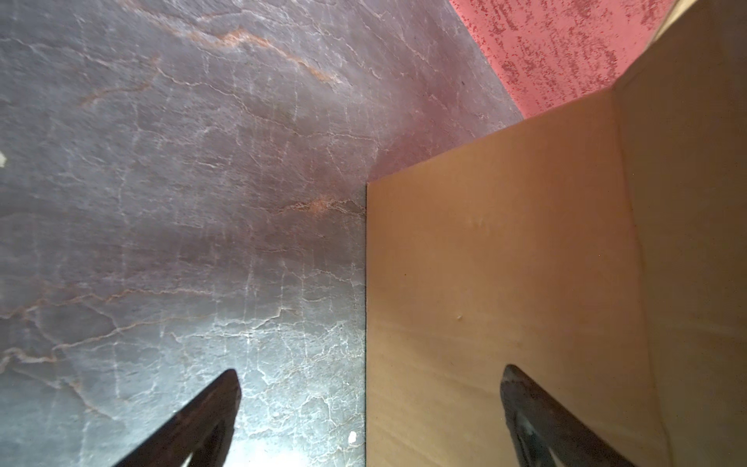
- Please say distance from gripper finger tip until the express box at <525, 283>. In centimetres, please. Reply in plain English.
- Around 8.5cm, I'd say.
